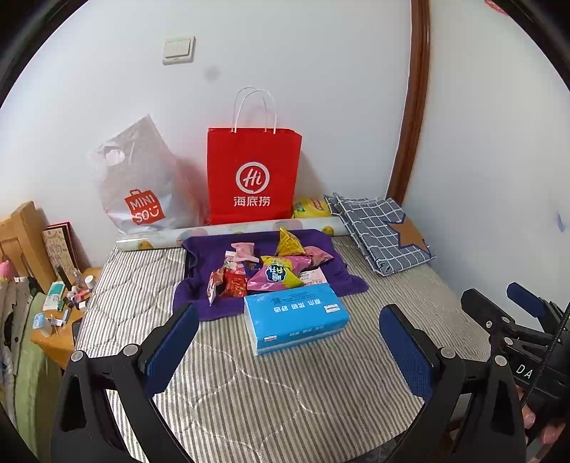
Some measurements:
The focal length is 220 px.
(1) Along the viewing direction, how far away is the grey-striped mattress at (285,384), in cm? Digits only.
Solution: 27.7
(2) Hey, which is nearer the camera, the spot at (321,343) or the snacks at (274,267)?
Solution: spot at (321,343)
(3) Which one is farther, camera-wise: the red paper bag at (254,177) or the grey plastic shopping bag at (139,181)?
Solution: red paper bag
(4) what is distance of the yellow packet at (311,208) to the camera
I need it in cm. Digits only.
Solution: 67.3
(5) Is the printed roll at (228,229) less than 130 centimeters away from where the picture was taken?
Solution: yes
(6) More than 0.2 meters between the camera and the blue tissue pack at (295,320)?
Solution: yes
